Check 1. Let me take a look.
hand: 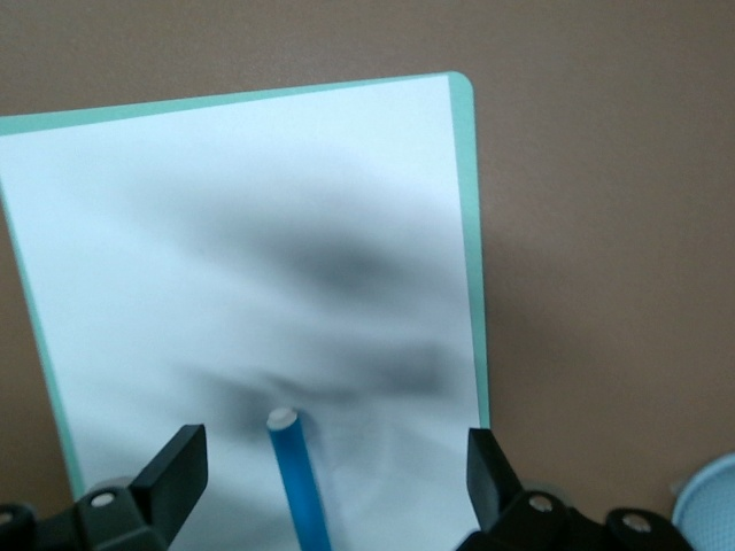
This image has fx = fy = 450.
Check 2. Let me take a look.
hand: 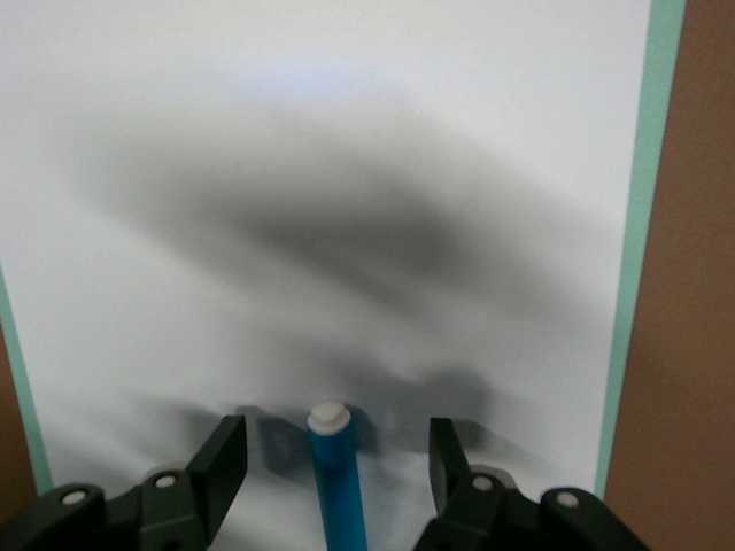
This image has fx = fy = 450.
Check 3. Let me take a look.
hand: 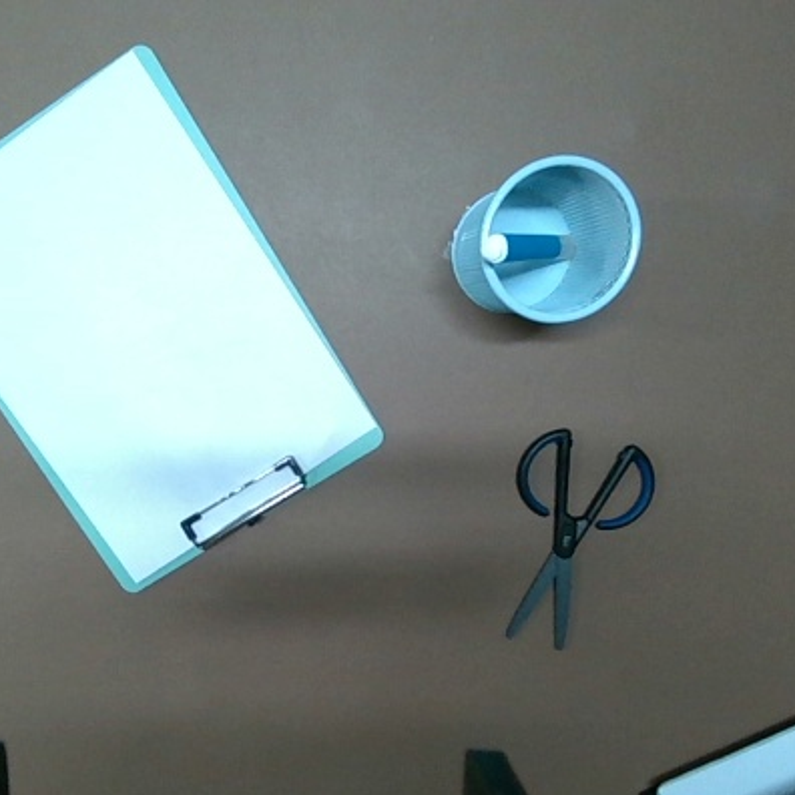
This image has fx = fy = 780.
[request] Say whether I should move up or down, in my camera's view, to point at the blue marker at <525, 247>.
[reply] up
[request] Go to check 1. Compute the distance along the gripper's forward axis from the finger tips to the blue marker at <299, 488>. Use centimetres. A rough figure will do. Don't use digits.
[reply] five centimetres
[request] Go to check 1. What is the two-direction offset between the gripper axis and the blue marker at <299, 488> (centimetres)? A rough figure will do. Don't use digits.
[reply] left: two centimetres, down: five centimetres
